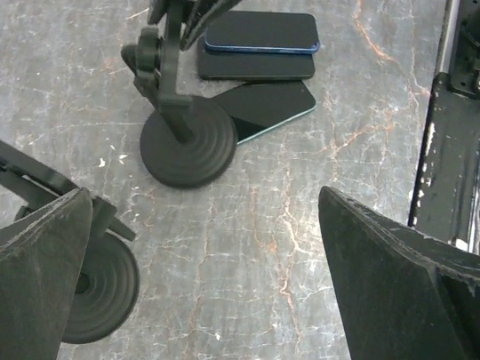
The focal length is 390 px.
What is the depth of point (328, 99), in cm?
48.2
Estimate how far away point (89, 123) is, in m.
0.47
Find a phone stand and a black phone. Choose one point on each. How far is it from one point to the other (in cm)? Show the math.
Phone stand: pixel (188, 138), depth ≈ 44.4 cm
Black phone: pixel (222, 66), depth ≈ 48.4 cm
Difference across the image ≈ 10.0 cm
Depth difference = 48.4 − 44.4 = 4.0 cm
Total distance = √(difference across the image² + depth difference²) = √(10.0² + 4.0²) = 10.8 cm
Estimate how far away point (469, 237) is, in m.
0.42
